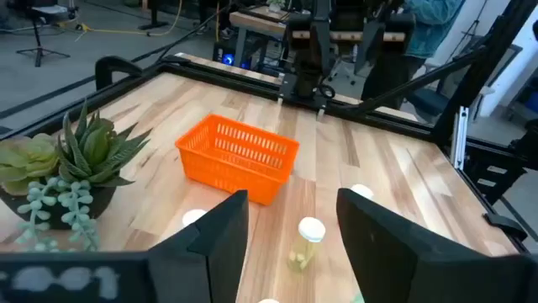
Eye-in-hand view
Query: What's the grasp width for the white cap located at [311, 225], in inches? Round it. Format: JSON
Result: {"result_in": 1}
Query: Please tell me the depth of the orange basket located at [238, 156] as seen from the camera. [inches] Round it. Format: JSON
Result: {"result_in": 18}
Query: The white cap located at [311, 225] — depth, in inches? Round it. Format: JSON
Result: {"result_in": 11}
